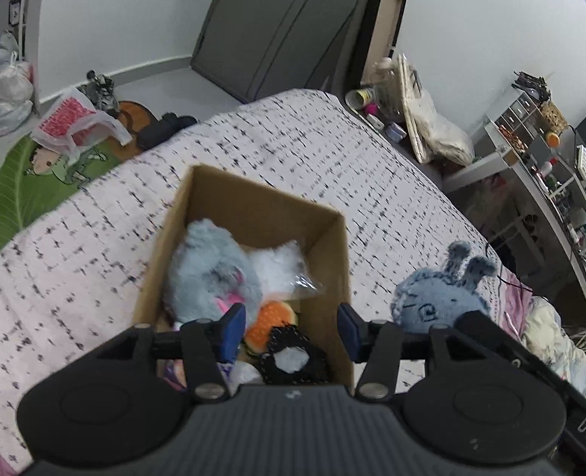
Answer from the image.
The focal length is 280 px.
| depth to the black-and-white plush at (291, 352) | 21.7 centimetres |
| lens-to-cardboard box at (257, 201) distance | 26.6 centimetres |
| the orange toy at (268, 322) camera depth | 24.9 centimetres |
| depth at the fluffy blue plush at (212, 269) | 21.5 centimetres |
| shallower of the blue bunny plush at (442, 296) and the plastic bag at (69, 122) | The blue bunny plush |
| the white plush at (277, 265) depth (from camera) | 27.5 centimetres |
